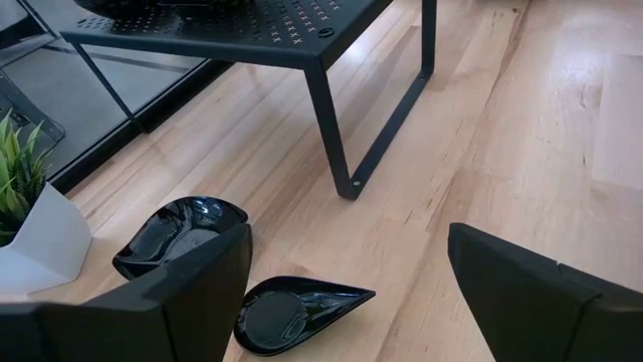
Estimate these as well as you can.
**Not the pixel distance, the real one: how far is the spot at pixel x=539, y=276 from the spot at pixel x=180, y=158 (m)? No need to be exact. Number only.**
0.38

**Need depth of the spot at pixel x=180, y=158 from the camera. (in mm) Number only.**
378

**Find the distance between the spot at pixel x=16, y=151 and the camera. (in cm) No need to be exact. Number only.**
25

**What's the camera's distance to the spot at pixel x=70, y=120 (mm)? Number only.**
2312

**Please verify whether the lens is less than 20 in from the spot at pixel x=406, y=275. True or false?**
True.

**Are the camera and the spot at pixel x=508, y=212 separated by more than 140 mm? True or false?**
True.

